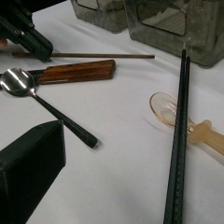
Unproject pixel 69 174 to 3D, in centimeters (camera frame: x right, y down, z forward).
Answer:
(-3.4, 5.1, 17.1)

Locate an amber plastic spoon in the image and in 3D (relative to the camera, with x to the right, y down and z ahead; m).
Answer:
(215, 140), at (0.081, 0.022, 0.149)

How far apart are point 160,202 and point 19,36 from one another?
0.925ft

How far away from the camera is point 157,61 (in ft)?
0.846

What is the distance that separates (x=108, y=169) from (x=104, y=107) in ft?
0.245

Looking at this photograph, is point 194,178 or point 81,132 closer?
point 194,178

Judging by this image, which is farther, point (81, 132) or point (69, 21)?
point (69, 21)

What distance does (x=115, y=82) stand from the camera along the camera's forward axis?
24.7 cm

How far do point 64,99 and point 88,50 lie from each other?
0.371ft

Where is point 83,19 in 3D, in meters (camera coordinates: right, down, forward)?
(-0.055, -0.185, 0.414)

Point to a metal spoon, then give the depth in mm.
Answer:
(19, 81), 271 mm

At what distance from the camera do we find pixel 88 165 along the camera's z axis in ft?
0.566

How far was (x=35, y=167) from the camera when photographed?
0.069 meters

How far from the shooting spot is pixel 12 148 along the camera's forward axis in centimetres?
6.7

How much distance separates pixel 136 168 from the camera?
159 millimetres

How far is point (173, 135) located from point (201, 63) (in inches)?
4.15

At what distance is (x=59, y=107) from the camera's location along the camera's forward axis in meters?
0.238

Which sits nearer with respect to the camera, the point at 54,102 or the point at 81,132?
the point at 81,132

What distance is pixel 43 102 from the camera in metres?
0.246
